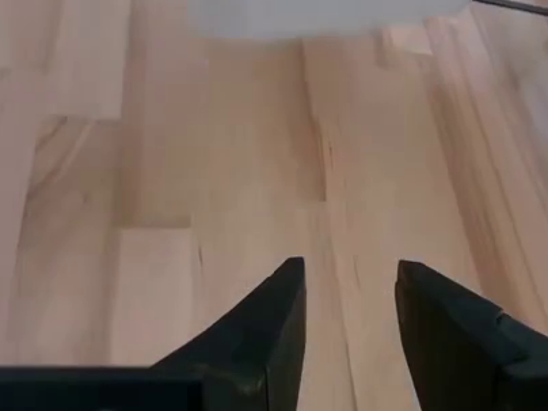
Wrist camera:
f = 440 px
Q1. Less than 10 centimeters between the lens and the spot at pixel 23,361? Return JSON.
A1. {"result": false}

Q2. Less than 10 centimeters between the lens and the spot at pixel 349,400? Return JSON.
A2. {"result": false}

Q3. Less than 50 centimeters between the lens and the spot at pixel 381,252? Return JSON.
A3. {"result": true}

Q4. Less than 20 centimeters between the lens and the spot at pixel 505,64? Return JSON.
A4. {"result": false}

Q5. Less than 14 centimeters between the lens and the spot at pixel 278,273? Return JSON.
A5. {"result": true}

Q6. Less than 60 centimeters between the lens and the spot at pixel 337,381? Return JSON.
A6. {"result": true}

